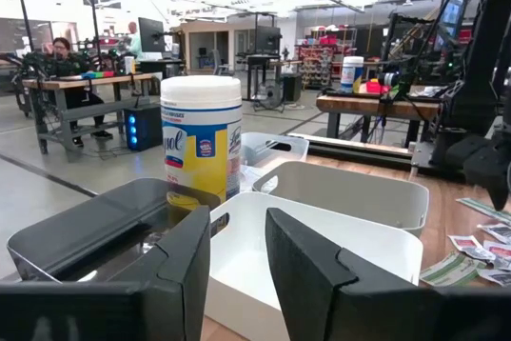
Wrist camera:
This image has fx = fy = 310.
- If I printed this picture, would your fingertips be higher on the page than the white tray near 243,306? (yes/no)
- Yes.
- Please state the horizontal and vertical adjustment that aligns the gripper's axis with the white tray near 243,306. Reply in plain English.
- Getting the TCP in line with the white tray near 243,306 takes 0.014 meters right and 0.141 meters down.
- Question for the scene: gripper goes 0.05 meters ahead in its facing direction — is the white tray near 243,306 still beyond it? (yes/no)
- Yes.
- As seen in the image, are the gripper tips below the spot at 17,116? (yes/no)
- Yes.
